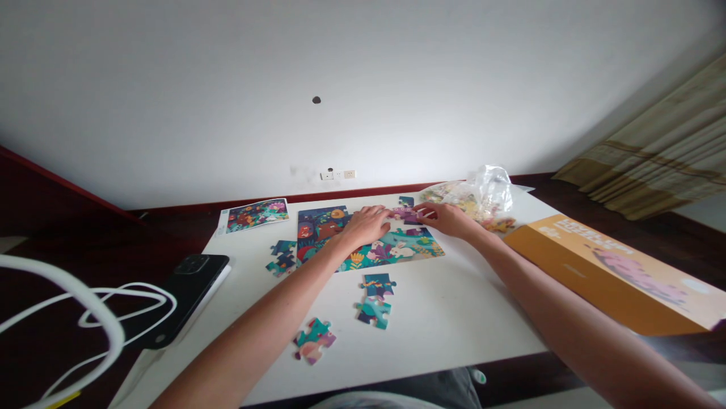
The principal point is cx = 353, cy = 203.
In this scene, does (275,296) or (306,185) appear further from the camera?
(306,185)

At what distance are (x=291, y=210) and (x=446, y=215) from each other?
15.43 inches

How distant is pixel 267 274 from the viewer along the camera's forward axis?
1.142ft

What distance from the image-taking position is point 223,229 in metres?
0.45

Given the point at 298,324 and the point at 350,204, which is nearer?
the point at 298,324

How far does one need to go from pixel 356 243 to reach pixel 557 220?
43.1 cm

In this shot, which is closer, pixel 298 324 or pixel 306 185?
pixel 298 324

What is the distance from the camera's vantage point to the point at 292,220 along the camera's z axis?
467mm

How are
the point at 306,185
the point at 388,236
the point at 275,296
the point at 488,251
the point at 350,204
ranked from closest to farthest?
the point at 275,296 → the point at 488,251 → the point at 388,236 → the point at 350,204 → the point at 306,185

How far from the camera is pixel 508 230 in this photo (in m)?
0.41

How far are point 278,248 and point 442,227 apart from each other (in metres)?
0.36

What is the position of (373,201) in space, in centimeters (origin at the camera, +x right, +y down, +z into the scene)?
(6.1, -0.8, 52.7)

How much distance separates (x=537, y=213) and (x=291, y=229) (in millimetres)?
638

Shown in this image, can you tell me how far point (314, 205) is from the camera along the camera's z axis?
51.2cm

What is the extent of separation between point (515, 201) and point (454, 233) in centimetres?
27.4

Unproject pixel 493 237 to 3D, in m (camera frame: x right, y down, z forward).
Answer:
(0.250, 0.080, 0.312)

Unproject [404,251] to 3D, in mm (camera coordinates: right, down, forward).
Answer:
(111, 137, 379)

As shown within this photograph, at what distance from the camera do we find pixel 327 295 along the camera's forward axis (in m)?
0.31

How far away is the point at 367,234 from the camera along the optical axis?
0.36 meters

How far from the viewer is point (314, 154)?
1.28m

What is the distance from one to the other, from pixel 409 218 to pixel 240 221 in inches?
17.70

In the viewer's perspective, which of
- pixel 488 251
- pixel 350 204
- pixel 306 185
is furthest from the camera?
pixel 306 185

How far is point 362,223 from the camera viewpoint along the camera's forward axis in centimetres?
37.9
